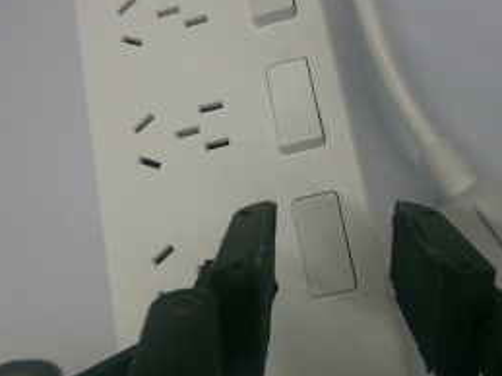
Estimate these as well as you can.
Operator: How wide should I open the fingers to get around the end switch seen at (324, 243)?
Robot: Just about 0.5 in.
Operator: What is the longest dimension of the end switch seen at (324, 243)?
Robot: 1.2 in, roughly.
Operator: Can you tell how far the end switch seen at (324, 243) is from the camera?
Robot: That's 4.9 in.
